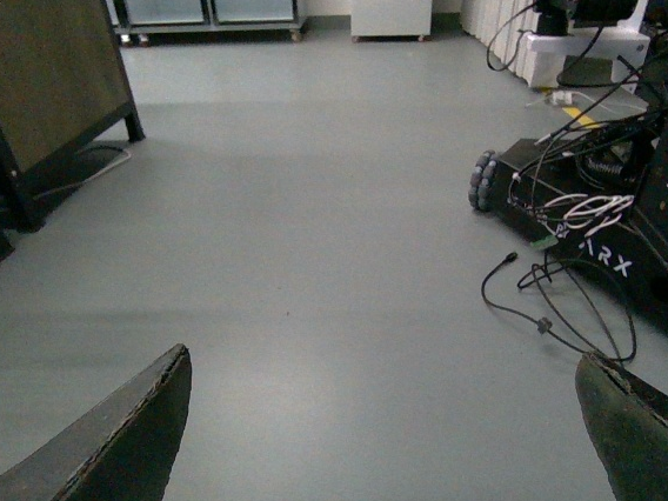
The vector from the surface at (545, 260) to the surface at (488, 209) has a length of 23.1 cm.
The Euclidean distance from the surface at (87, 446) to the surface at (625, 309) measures 94.1 cm.
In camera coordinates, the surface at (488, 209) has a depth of 115.7 cm.
